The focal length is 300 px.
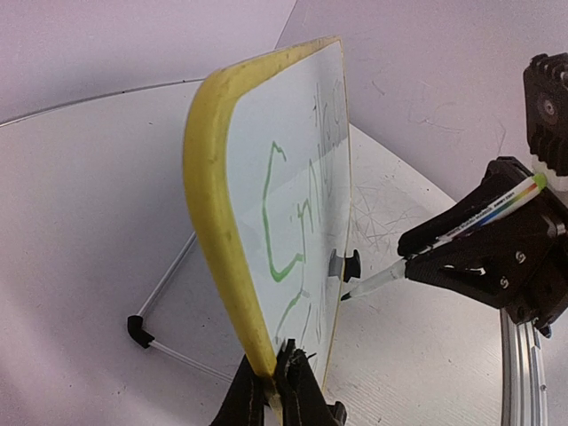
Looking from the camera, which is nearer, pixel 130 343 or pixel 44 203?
pixel 130 343

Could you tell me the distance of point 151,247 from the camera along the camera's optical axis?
253 millimetres

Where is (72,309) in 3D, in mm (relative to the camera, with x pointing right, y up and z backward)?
(-152, -75, -181)

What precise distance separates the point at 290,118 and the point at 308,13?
0.781 metres

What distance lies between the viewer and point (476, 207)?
14.0cm

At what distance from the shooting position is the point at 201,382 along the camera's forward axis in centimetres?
18.6

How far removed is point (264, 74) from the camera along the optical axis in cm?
6.8

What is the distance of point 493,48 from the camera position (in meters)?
0.498

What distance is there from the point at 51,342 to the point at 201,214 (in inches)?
7.99

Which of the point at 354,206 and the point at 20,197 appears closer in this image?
the point at 20,197

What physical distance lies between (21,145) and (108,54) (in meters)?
0.213

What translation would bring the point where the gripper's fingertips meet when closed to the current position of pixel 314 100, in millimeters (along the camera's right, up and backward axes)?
(16, 99, -33)

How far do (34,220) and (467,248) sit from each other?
12.78 inches

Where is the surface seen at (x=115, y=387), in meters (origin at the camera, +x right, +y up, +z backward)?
(-0.107, -0.120, -0.158)

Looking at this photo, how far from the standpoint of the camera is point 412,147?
69.3 centimetres

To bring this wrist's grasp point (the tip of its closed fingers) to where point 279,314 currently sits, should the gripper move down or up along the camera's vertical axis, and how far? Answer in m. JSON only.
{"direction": "up", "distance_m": 0.023}

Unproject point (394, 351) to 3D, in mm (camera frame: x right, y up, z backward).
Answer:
(119, -145, -264)

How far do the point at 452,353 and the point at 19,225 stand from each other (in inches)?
18.54

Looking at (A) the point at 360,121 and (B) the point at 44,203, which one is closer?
(B) the point at 44,203

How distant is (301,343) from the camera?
10.5cm

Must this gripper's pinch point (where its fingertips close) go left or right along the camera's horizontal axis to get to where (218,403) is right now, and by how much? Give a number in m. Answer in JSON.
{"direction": "left", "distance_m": 0.041}

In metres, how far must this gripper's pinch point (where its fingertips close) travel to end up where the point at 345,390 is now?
0.168

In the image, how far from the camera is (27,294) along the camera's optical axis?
0.555 ft

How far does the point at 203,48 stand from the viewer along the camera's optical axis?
1.831 feet

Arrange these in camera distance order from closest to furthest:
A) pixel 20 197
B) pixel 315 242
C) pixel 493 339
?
pixel 315 242 → pixel 20 197 → pixel 493 339

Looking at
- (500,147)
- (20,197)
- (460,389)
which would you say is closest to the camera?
(20,197)

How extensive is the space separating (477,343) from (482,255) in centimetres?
30.1
